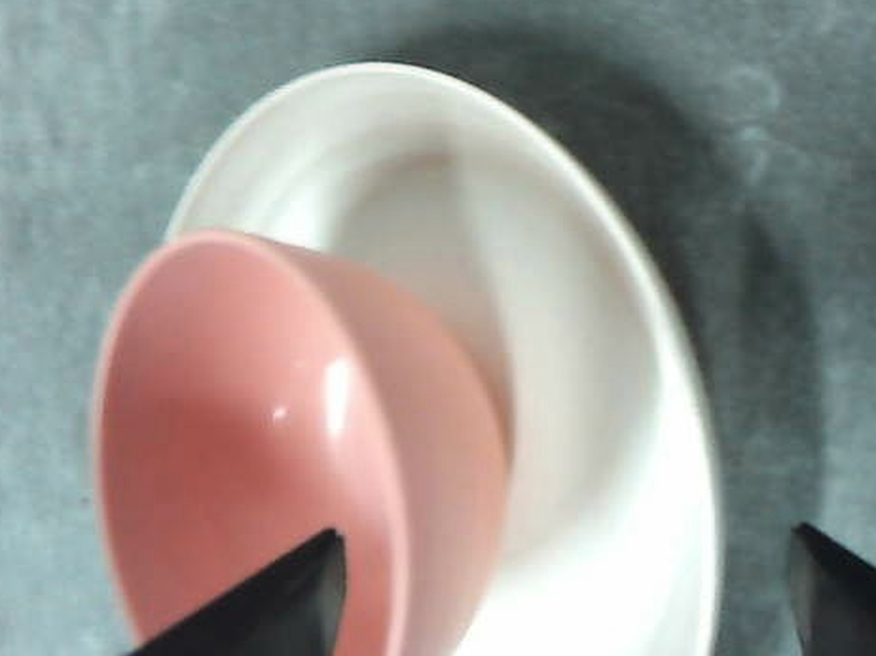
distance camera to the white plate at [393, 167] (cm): 23
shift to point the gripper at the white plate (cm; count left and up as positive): (+5, +3)
